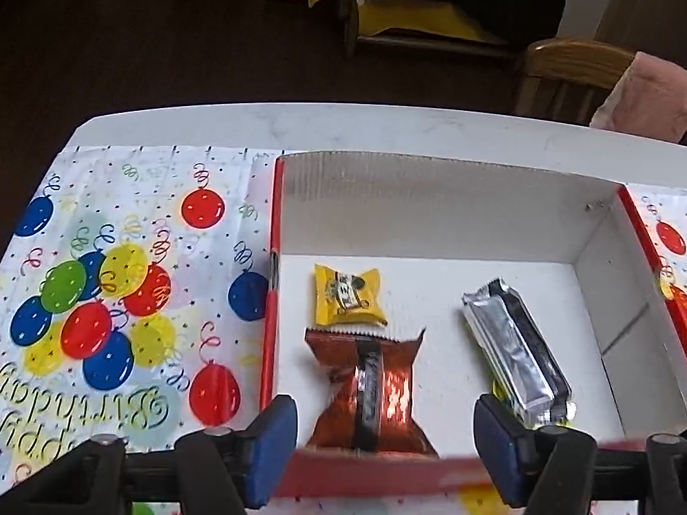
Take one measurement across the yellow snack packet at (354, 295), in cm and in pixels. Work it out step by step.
Physical span ≈ 4.7 cm
Edges: (315, 295), (376, 295)
Span in the image = 376 - 315 = 61 px
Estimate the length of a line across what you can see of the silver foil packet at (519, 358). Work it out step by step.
Physical span ≈ 4.6 cm
Edges: (493, 372), (547, 345)
Span in the image = √((547 - 493)² + (372 - 345)²) = 60 px
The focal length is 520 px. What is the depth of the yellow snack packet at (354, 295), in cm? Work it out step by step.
Distance = focal length × physical span / span in the image = 520 × 4.7 / 61 = 40.1 cm
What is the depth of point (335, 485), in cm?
28.1
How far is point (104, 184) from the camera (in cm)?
44.5
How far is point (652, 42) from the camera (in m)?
2.083
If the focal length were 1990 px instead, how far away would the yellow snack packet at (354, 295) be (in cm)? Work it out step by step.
Distance = focal length × physical span / span in the image = 1990 × 4.7 / 61 = 153.3 cm
